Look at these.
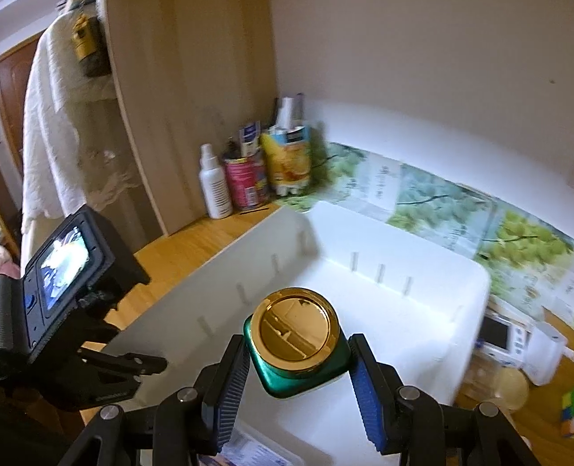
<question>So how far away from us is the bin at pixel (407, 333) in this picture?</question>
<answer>10.8 inches</answer>
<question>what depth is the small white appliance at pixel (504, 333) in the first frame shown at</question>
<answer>8.9 inches</answer>
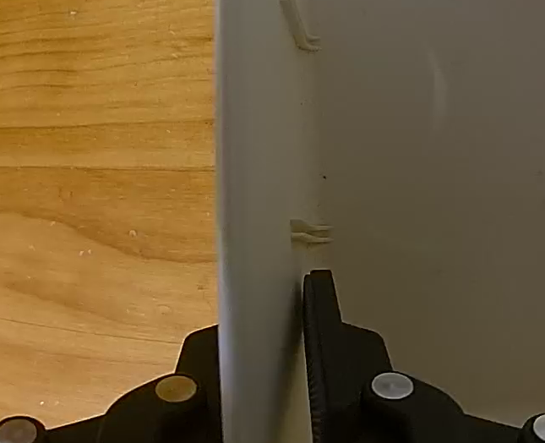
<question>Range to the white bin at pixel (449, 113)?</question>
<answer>5.9 inches</answer>
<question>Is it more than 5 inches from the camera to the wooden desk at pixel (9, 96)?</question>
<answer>yes</answer>
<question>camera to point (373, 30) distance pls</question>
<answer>6.1 inches</answer>
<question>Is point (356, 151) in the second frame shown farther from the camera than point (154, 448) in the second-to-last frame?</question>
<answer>yes</answer>
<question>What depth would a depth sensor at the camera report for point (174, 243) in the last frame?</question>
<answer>7.0 inches</answer>
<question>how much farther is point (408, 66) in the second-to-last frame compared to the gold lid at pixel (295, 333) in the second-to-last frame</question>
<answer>9.1 inches</answer>
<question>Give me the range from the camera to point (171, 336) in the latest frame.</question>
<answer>6.9 inches</answer>
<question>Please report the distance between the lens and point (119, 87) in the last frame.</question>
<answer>7.3 inches</answer>
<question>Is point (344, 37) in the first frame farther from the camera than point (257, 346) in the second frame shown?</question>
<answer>yes</answer>
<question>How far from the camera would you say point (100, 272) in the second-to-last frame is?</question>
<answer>4.8 inches</answer>
